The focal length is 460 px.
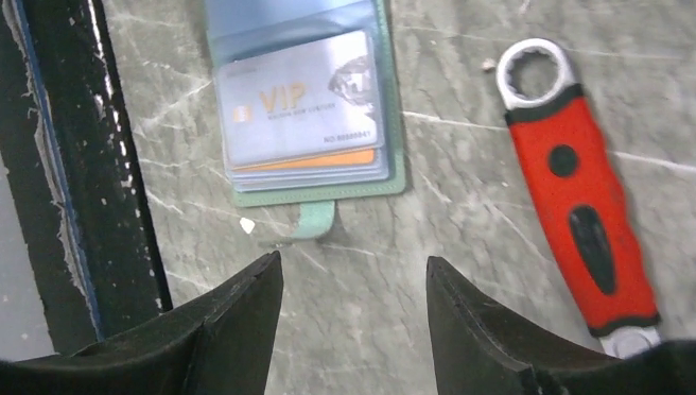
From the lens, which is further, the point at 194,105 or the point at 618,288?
the point at 194,105

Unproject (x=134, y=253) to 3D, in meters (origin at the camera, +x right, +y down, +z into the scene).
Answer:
(-0.144, 0.038, 0.315)

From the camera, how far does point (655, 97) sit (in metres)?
0.189

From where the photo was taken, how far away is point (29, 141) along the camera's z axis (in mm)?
333

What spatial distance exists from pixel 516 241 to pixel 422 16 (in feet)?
0.385

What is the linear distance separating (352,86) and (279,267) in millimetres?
112

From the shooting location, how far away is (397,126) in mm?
229

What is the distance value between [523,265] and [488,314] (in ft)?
0.456

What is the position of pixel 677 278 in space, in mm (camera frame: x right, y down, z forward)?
(145, 36, 193)

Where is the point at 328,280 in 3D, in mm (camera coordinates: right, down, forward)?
(-11, 47, 261)

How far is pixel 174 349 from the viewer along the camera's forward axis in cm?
7.4

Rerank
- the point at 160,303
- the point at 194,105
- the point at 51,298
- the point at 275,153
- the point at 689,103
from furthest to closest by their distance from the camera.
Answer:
the point at 51,298
the point at 160,303
the point at 194,105
the point at 275,153
the point at 689,103

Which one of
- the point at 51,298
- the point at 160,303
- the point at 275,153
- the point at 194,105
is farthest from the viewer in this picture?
the point at 51,298

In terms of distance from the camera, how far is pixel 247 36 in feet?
0.818

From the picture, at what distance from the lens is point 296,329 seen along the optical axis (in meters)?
0.273

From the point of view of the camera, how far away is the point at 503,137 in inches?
8.44

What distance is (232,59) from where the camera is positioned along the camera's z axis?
0.254 m

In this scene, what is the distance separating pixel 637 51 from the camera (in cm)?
18.9

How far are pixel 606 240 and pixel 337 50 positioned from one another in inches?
5.91

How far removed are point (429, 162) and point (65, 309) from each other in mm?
291

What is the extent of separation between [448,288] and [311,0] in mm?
179

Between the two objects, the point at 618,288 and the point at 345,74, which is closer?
the point at 618,288

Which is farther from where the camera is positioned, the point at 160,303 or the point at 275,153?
the point at 160,303
